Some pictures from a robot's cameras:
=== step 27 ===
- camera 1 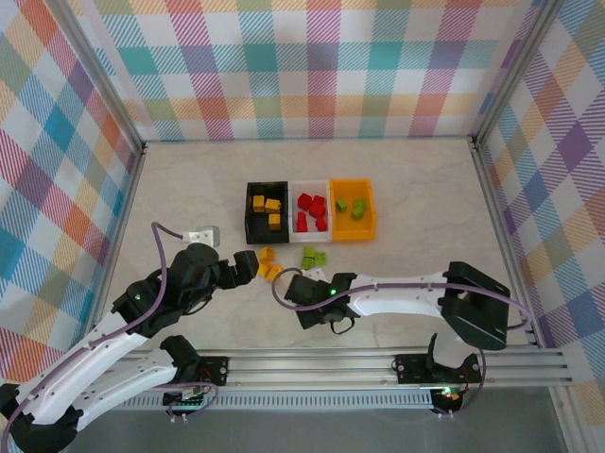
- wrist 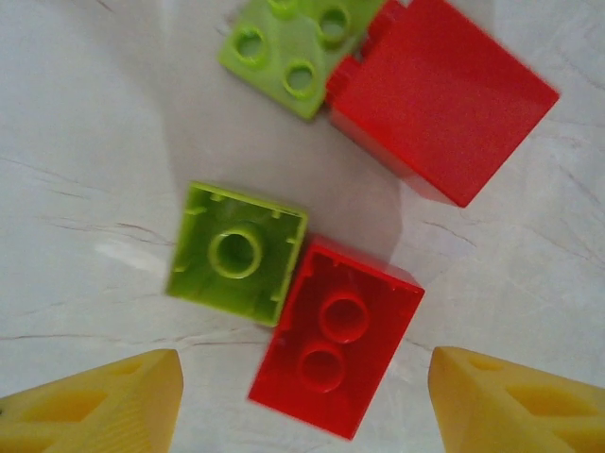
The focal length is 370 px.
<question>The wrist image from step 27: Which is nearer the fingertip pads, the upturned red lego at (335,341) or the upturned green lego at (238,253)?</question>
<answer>The upturned red lego.</answer>
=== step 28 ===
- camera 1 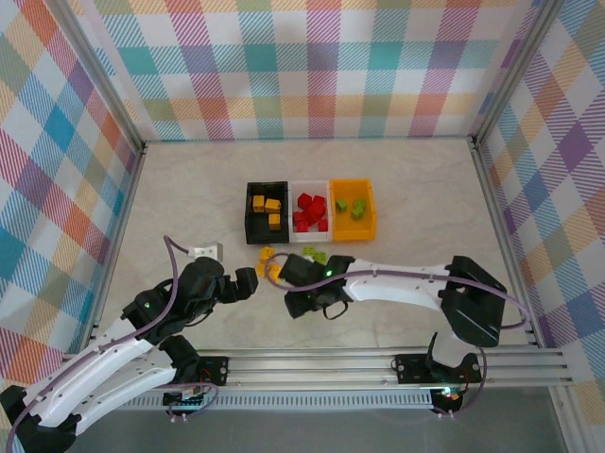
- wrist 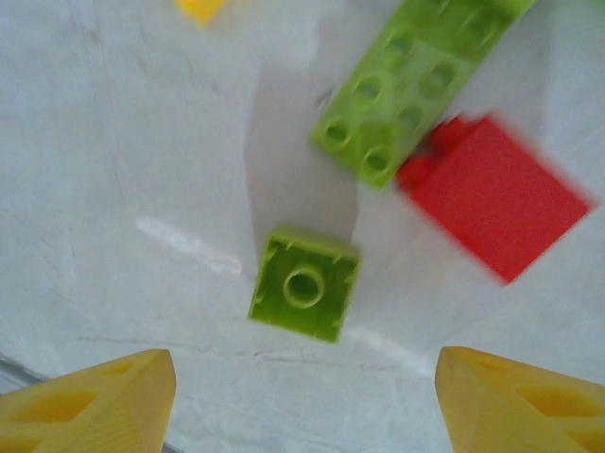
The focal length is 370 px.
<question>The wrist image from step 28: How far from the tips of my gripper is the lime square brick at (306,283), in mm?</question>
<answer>38 millimetres.</answer>
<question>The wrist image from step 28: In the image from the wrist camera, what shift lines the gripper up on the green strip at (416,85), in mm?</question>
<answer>Right by 35 millimetres, up by 61 millimetres.</answer>
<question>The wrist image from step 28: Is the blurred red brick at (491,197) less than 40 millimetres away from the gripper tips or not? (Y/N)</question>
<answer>N.</answer>
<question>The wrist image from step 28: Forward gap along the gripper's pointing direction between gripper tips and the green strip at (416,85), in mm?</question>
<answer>56 millimetres.</answer>
